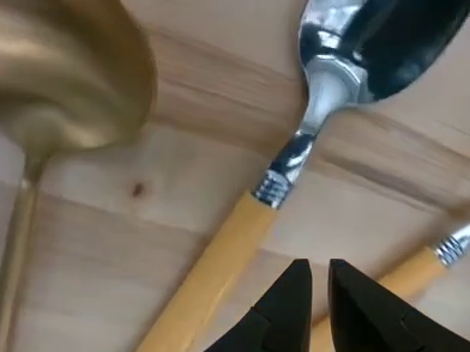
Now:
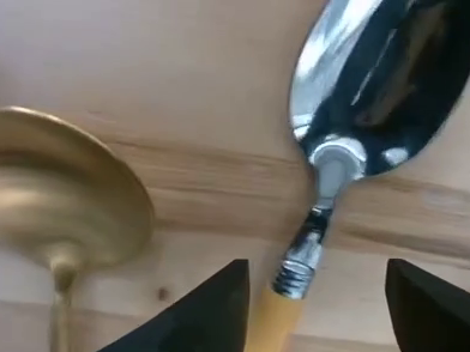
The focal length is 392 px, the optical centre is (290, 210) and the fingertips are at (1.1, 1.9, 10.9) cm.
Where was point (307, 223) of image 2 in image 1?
[292, 141]
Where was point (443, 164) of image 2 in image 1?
[413, 108]
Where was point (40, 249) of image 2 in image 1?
[17, 120]
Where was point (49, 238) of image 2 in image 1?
[31, 108]
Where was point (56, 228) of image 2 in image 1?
[43, 94]
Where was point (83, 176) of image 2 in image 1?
[90, 37]
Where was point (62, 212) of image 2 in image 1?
[55, 76]
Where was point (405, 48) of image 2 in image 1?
out of view
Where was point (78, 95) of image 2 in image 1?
out of view
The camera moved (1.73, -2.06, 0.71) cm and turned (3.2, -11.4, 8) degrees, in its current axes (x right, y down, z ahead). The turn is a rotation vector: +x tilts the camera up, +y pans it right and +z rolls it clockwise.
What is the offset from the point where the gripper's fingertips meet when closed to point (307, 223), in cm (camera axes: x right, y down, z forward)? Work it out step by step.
In image 1: (292, 141)
Lens distortion: small
With the camera's turn undone = (292, 141) rotated by (-3.2, 11.4, -8) degrees = (362, 157)
Disparity in y = 157 − 223 = -66 px
Pixels from centre = 157 − 210 = -53 px
Depth = (focal length × move down − pixels from centre × move ahead) / disparity = (392 × (-2.06) − (-53) × 0.71) / (-66) = (-807.52 − (-37.63)) / (-66) = -769.89 / (-66) = 11.7 cm
Right of the camera = (x − centre x) × depth / focal length = (307 − 290) × 11.7 / 392 = 0.5 cm
Down from the camera = (y − centre y) × depth / focal length = (223 − 210) × 11.7 / 392 = 0.4 cm
Offset = (right, down, depth) − fingertips = (0.5, 0.4, 11.7) − (1.1, 1.9, 10.9) = (-0.6, -1.5, 0.8) cm
Is that point where the fingertips would close? maybe
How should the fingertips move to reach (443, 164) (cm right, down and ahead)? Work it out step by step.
In image 1: (413, 108)
Lens distortion: small
With the camera's turn undone = (413, 108) rotated by (-3.2, 11.4, -8) degrees = (487, 101)
Disparity in y = 101 − 164 = -63 px
Pixels from centre = 101 − 210 = -109 px
Depth = (focal length × move down − pixels from centre × move ahead) / disparity = (392 × (-2.06) − (-109) × 0.71) / (-63) = (-807.52 − (-77.39)) / (-63) = -730.13 / (-63) = 11.6 cm
Right of the camera = (x − centre x) × depth / focal length = (443 − 290) × 11.6 / 392 = 4.5 cm
Down from the camera = (y − centre y) × depth / focal length = (164 − 210) × 11.6 / 392 = -1.4 cm
Offset = (right, down, depth) − fingertips = (4.5, -1.4, 11.6) − (1.1, 1.9, 10.9) = (3.4, -3.3, 0.7) cm
Is that point where the fingertips would close? no
